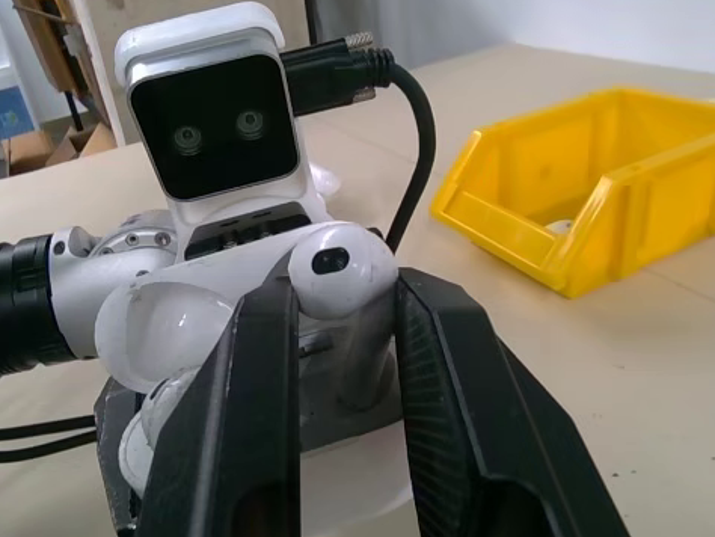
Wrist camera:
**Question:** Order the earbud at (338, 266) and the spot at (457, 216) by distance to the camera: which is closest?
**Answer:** the earbud at (338, 266)

